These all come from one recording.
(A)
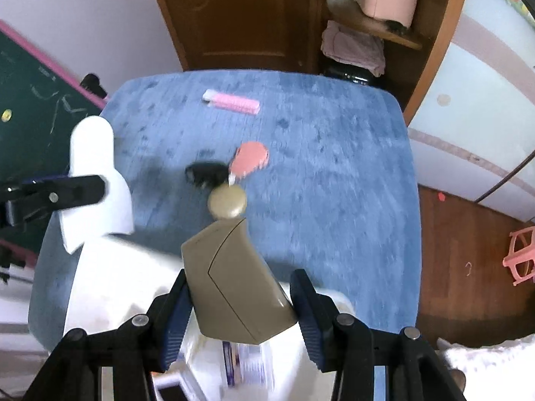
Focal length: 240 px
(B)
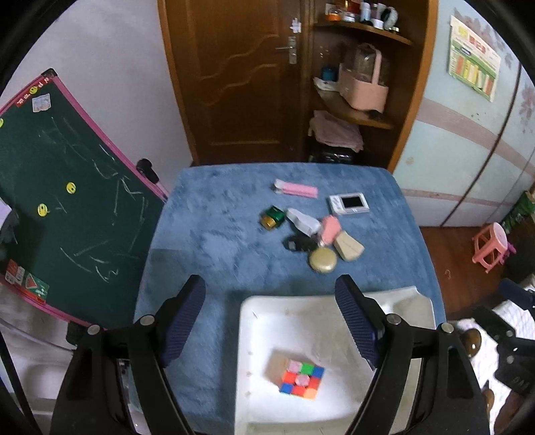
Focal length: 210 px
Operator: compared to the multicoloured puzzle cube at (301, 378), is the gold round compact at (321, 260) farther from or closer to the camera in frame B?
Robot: farther
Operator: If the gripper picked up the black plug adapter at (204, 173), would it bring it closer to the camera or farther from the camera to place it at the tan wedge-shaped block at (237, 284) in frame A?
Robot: closer
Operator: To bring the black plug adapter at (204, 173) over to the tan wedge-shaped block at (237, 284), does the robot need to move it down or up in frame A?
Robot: down
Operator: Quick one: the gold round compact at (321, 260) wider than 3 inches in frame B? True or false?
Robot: False
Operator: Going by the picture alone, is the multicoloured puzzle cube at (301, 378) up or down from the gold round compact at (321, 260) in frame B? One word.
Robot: down
